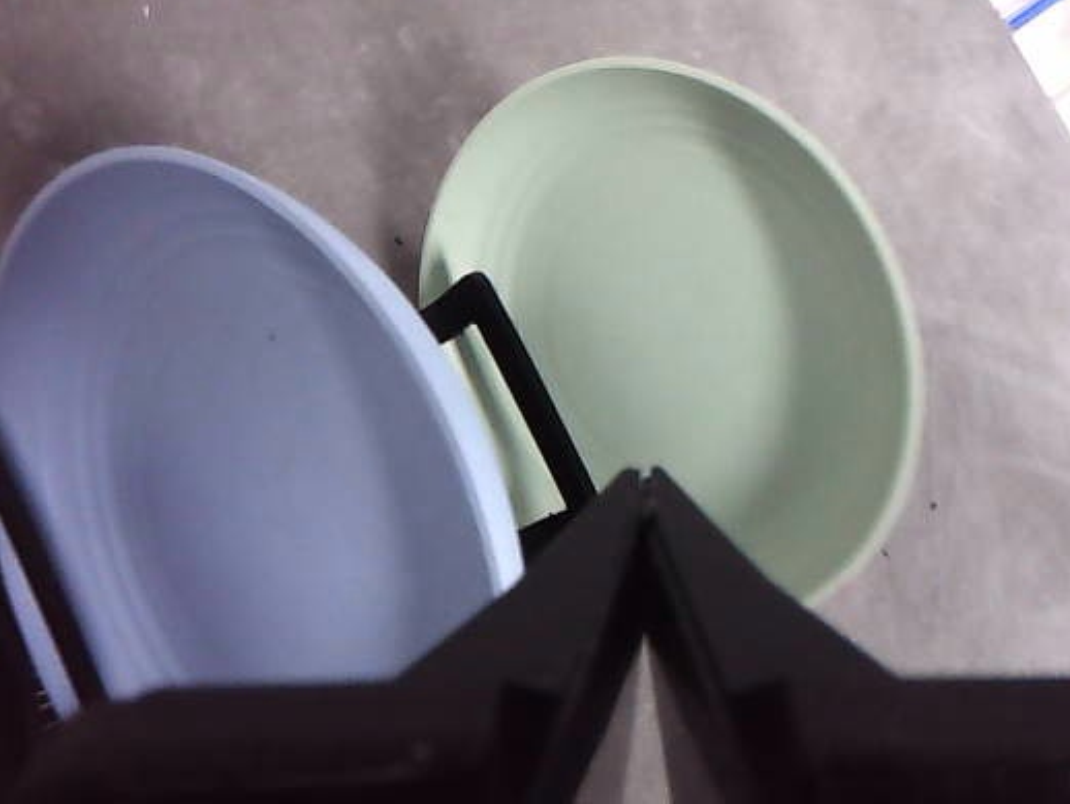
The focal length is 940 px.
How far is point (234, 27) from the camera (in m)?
0.41
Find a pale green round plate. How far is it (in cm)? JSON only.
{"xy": [697, 277], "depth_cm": 32.5}
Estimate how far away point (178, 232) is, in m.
0.24
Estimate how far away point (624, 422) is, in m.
0.35
